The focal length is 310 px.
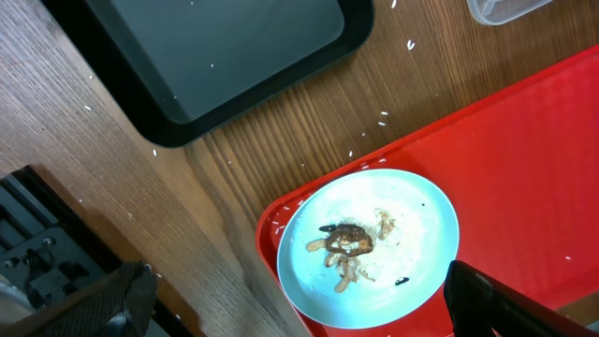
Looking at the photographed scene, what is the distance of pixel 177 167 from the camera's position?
0.270m

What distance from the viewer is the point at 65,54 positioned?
23.0 centimetres

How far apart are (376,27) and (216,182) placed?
7.58 inches

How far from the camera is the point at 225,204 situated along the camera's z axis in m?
0.287

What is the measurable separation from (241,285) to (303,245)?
0.270 ft

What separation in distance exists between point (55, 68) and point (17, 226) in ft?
0.445

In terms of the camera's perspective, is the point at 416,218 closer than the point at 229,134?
No

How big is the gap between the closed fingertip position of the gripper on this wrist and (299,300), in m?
0.239

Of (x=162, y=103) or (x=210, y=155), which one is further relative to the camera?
(x=210, y=155)

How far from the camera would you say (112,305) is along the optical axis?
76 millimetres

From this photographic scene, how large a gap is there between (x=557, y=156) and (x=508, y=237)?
9.9 centimetres

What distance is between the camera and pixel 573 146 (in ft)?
1.021

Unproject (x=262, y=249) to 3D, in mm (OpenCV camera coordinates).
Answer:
(-37, 78, 297)

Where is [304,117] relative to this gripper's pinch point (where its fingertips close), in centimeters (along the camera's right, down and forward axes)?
(0.5, -7.9, 17.4)

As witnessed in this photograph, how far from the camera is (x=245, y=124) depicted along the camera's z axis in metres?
0.265

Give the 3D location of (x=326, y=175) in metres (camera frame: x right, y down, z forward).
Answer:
(0.025, 0.006, 0.289)

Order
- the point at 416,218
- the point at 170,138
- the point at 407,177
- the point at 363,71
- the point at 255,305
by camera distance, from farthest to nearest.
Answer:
the point at 255,305 > the point at 416,218 > the point at 407,177 > the point at 363,71 > the point at 170,138

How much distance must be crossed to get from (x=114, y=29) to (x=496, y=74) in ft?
1.065

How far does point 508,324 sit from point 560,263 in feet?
1.344

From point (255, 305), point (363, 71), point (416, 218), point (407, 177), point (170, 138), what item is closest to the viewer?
point (170, 138)

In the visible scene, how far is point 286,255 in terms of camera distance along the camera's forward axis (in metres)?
0.299

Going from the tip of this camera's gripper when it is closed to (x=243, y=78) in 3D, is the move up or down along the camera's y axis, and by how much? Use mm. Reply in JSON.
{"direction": "up", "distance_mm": 108}

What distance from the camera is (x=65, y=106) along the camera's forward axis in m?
0.242

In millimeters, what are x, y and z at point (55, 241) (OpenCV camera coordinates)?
(-206, 62, 254)

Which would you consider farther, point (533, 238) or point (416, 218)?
point (533, 238)

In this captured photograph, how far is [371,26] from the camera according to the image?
0.213 metres

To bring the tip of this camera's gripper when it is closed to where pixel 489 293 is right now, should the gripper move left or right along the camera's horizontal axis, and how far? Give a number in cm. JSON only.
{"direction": "right", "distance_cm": 4.7}
